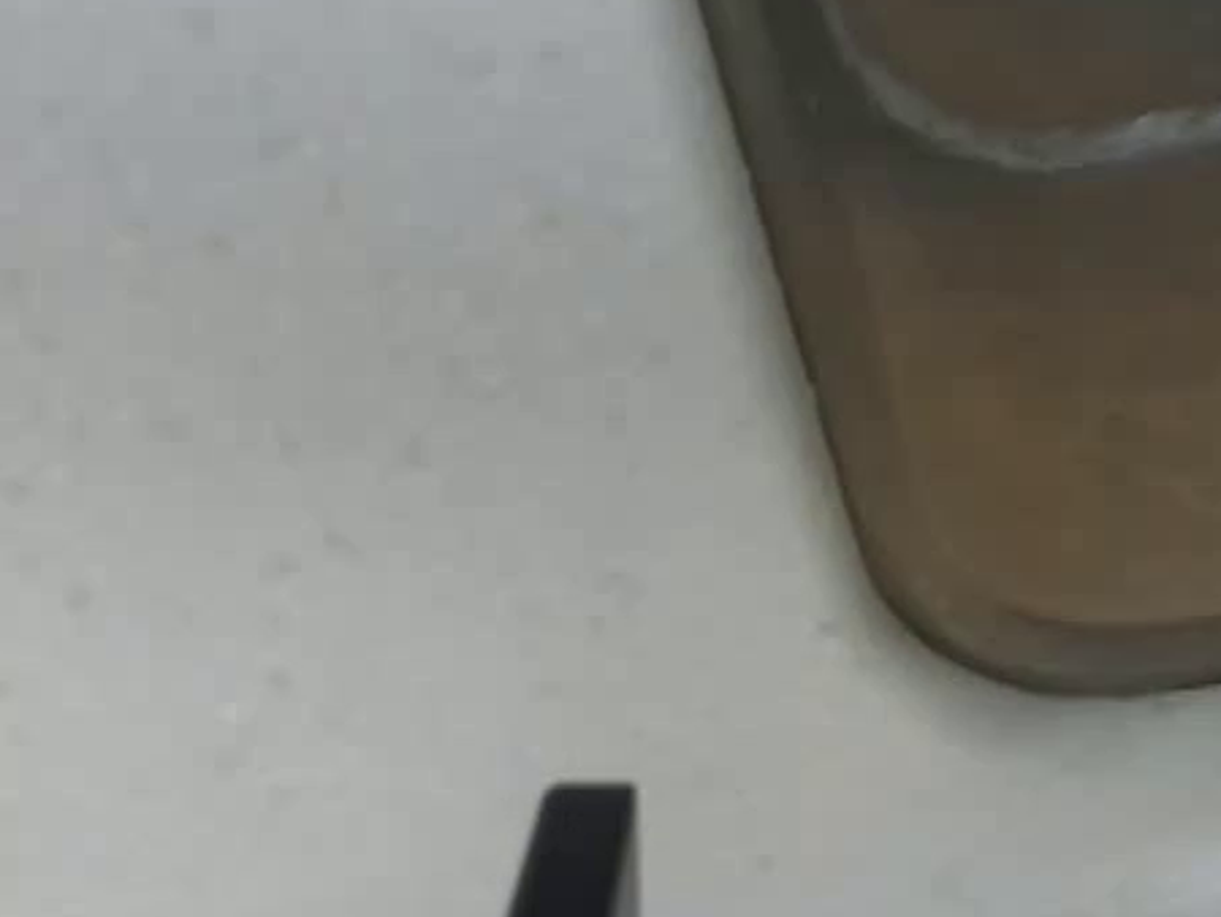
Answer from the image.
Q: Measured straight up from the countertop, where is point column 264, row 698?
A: Approximately 0.0 centimeters.
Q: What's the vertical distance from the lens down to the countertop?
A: Approximately 19.9 centimeters.
